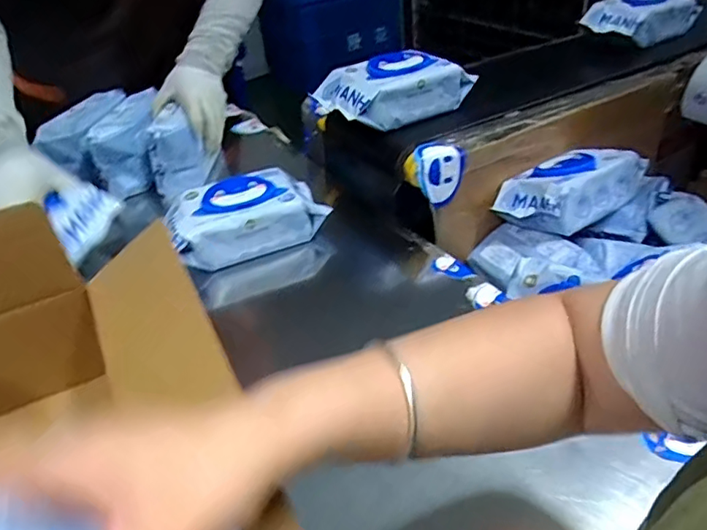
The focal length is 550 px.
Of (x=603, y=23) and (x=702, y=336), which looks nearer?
(x=702, y=336)

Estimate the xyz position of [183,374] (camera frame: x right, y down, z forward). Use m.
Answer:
(-0.117, 0.076, 0.383)

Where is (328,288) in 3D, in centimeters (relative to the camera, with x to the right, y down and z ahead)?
(-4.5, 4.2, 99.0)

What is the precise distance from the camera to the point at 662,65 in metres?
1.076

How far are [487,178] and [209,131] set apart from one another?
18.81 inches

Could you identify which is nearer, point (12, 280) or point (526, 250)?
point (12, 280)

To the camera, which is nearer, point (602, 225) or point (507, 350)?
point (507, 350)

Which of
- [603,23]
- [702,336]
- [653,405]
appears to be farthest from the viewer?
[603,23]

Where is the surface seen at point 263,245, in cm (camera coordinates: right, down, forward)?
(-12.3, -2.6, 75.9)

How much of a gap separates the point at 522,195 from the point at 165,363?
61.1 centimetres

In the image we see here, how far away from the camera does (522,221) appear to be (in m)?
0.837

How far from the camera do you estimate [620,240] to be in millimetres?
855

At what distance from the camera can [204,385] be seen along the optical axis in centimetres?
36.2

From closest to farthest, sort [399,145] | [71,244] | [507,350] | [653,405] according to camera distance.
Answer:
[653,405], [507,350], [71,244], [399,145]

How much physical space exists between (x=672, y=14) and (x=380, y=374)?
1.372 metres

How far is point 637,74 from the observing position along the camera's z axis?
1037 mm

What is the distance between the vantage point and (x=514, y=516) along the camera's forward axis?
448 mm

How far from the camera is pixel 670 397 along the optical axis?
270 mm

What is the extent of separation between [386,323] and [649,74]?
69.1 centimetres

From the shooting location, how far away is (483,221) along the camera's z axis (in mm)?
892

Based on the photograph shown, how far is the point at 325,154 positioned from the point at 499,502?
0.709 m

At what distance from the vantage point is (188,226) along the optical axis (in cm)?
72.3

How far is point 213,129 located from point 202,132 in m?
0.051
